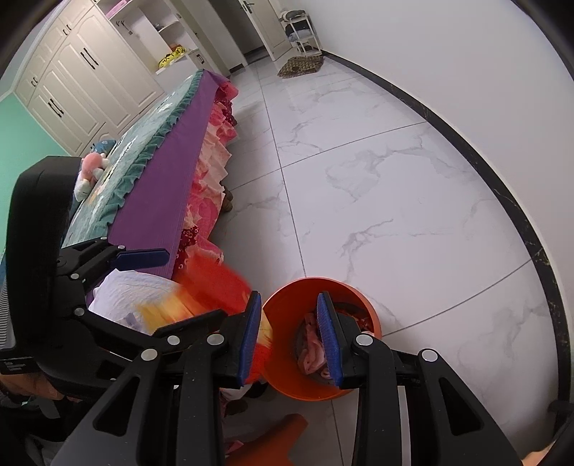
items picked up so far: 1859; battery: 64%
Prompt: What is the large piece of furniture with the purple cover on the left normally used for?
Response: It looks like a bed, which is normally used for sleeping or resting.

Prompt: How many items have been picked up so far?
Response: 1859 items

Prompt: Who is nearer to the camera, the spot at pixel <175, 276> or the spot at pixel <357, 336>?
Response: The spot at pixel <357, 336>.

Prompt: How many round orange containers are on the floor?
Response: There is one round orange container on the floor.

Prompt: How far would I have to move to get from the bin located at <287, 304> to the spot at pixel <357, 336> in a straight line, in cm?
Response: 37.9cm.

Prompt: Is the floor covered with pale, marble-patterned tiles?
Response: Yes, the floor has pale tiles with a marble pattern.

